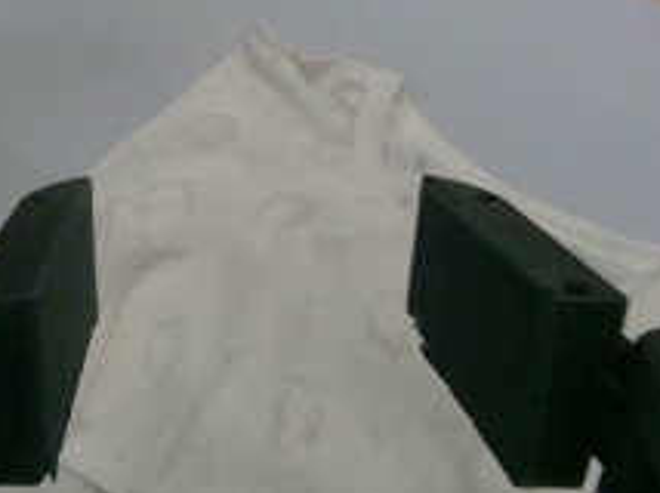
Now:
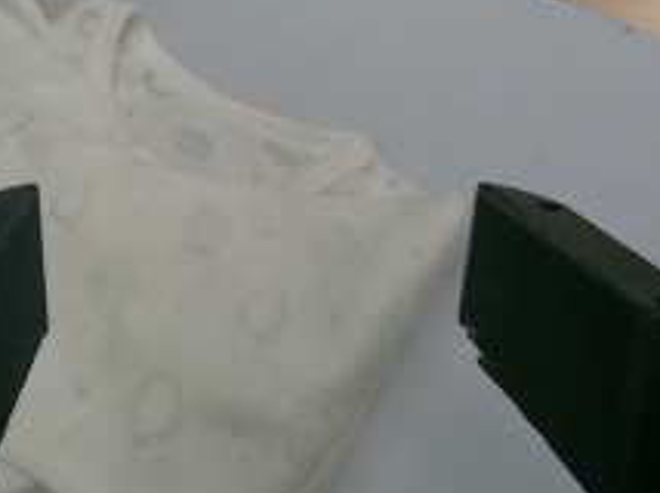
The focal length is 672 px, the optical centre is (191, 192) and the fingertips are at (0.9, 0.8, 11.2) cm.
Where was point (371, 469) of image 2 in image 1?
out of view
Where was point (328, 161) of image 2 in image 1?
out of view
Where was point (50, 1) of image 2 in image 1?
[305, 67]
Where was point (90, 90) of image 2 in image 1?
[365, 175]
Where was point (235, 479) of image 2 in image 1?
out of view
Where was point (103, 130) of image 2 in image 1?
[395, 227]
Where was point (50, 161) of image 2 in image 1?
[344, 262]
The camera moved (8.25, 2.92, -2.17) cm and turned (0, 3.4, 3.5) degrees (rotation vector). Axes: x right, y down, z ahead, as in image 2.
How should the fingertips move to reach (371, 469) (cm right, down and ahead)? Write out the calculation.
In image 1: out of view, so can't triangulate
Depth by eye ≈ 17.2 cm
Right of the camera = (x - centre x) × depth / focal length = (371 - 191) × 17.2 / 672 = 4.6 cm
Down from the camera = (y - centre y) × depth / focal length = (469 - 192) × 17.2 / 672 = 7.1 cm
From the fingertips = (right, down, depth) - fingertips = (4.6, 7.1, 17.2) - (0.9, 0.8, 11.2) = (3.7, 6.3, 6.0) cm
Between the fingers? no
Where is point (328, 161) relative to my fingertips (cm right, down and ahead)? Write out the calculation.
In image 1: out of view, so can't triangulate
Depth by eye ≈ 22.5 cm
Right of the camera = (x - centre x) × depth / focal length = (328 - 191) × 22.5 / 672 = 4.6 cm
Down from the camera = (y - centre y) × depth / focal length = (161 - 192) × 22.5 / 672 = -1.0 cm
From the fingertips = (right, down, depth) - fingertips = (4.6, -1.0, 22.5) - (0.9, 0.8, 11.2) = (3.7, -1.8, 11.3) cm
Between the fingers? no
